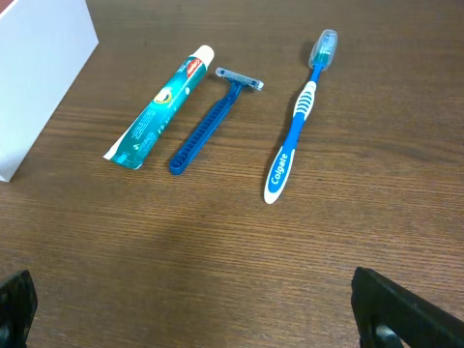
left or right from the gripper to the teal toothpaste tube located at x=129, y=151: left
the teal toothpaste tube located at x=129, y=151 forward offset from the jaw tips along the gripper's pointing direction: 6.3 inches
